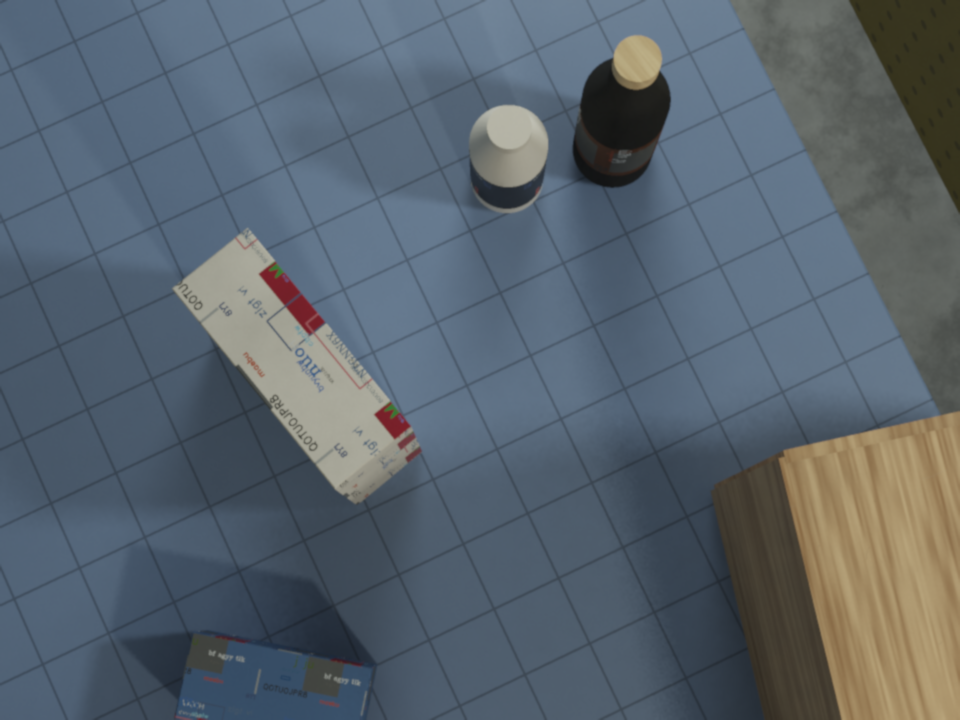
**Is the gap between the camera and the box @ x=270, y=682 smaller than 1m? True or false?**
false

**Estimate the distance from the camera to the bottle @ x=507, y=158. Use m.**
1.24m

**Can you tell how far the surface at x=931, y=699 is from the camera, in m?**
1.01m

**Give me the range from the camera to the surface at x=239, y=644. Use m.**
1.26m

